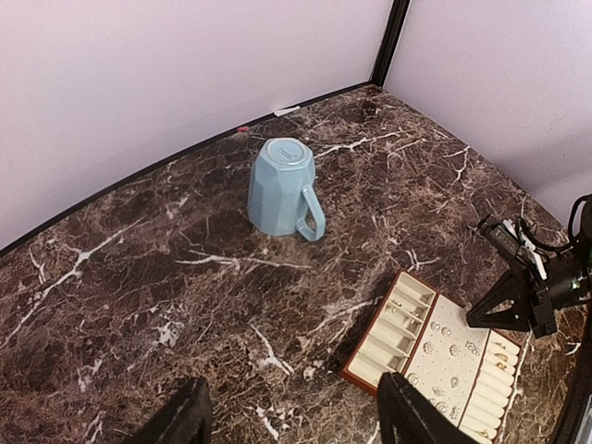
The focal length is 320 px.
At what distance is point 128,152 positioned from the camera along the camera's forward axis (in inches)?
17.62

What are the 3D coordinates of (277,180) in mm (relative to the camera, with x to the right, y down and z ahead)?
(-12, -47, 351)

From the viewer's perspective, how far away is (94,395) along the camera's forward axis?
0.851 ft

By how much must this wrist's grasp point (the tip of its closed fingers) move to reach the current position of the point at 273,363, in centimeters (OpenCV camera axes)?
(-1.8, 9.5, 22.3)

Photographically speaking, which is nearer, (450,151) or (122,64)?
(122,64)

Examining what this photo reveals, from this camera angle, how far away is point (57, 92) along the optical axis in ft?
0.992

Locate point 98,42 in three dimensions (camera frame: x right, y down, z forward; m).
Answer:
(-0.235, -0.225, 0.300)

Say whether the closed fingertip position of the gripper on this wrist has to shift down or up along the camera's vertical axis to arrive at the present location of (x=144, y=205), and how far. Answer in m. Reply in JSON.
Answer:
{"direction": "up", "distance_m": 0.079}

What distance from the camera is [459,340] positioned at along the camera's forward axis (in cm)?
32.5

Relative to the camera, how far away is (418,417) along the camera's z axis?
62 millimetres

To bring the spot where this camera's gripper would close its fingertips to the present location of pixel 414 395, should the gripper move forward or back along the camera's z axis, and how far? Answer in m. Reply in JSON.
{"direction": "back", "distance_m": 0.021}

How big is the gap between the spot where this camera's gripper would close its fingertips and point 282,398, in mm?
236

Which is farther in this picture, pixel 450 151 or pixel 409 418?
pixel 450 151

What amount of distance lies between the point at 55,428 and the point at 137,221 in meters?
0.287

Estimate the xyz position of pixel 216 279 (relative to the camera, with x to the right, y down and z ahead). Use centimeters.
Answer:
(-8.5, 6.7, 36.8)

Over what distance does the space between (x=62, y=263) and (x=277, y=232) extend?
0.970ft

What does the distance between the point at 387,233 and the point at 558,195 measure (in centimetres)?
51.8

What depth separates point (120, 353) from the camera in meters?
0.294

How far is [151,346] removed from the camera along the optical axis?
30.6 cm

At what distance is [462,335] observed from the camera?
329 mm

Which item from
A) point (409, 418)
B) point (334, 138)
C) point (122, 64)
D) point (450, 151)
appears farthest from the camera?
point (450, 151)

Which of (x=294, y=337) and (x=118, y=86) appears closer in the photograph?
(x=294, y=337)

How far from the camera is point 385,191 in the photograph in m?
0.499

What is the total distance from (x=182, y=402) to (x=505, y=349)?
41.1 cm

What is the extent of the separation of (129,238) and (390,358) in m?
0.353

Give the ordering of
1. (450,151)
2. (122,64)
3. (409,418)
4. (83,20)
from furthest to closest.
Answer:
(450,151), (122,64), (83,20), (409,418)

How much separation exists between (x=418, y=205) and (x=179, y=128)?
414 millimetres
